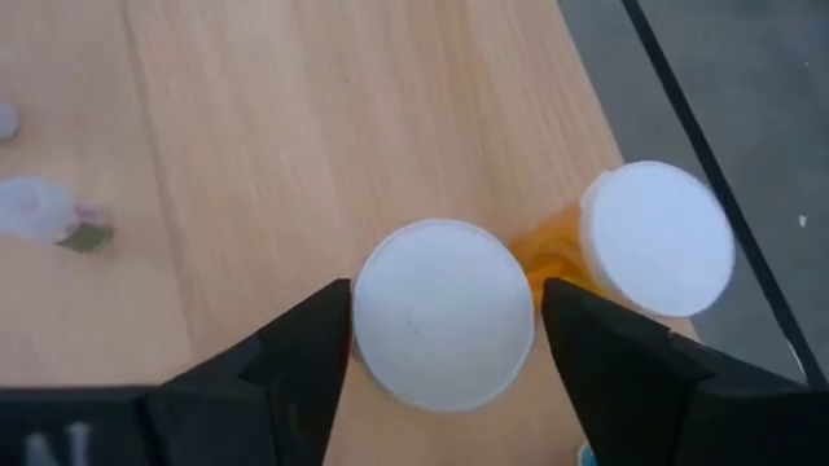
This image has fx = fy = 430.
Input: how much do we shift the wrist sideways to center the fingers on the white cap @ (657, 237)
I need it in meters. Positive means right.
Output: 0.055
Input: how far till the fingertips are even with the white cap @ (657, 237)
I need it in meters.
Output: 0.009
